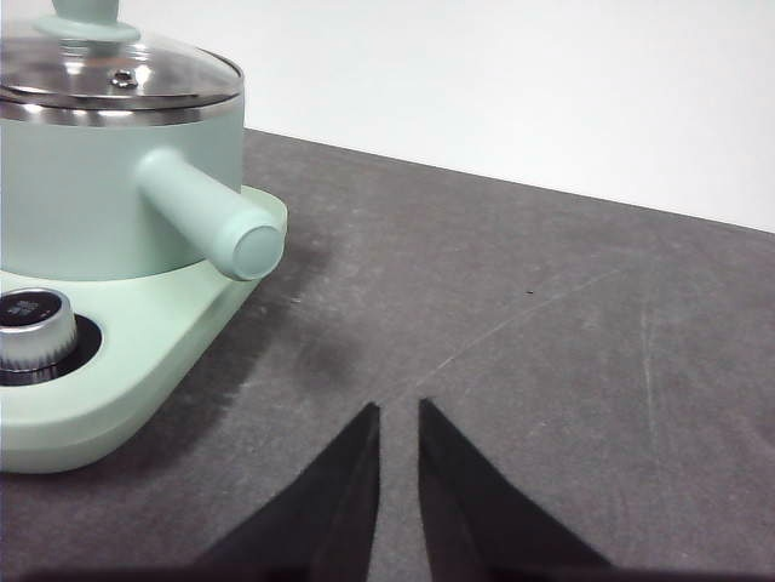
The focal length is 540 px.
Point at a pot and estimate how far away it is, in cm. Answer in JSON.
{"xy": [110, 195], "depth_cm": 25.9}
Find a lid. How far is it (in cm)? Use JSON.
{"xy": [115, 75], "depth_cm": 25.2}
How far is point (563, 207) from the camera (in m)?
0.66
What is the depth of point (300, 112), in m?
0.72
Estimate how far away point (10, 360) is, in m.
0.21
